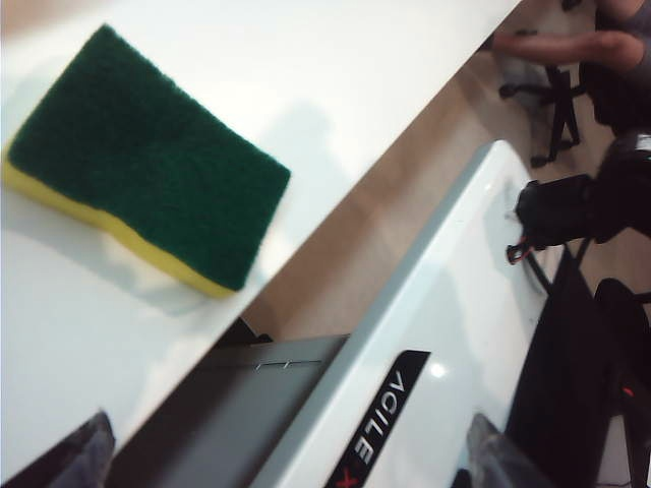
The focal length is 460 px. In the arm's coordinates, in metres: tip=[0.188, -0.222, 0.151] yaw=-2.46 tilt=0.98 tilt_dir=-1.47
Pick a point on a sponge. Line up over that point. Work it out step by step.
Sponge: pixel (116, 149)
Spot straight below the gripper: (111, 394)
Error right in the picture ~ -0.019 m
Error up in the picture ~ 0.093 m
Picture right, in the arm's axes = (cos(yaw), sin(yaw)) = (cos(-2.46), sin(-2.46)) = (-0.777, -0.630)
Picture up, in the arm's axes = (-sin(yaw), cos(yaw)) = (0.630, -0.777)
Move = error right * picture right + error up * picture up = -0.019 * (-0.777, -0.630) + 0.093 * (0.630, -0.777) = (0.073, -0.060) m
Target = tip + move = (0.188, -0.222) + (0.073, -0.060) = (0.261, -0.282) m
Distance to move = sqrt(0.073**2 + (-0.060)**2) = 0.094 m
Lined up to begin with (within 0.02 m)? 0.094 >= 0.02, so no
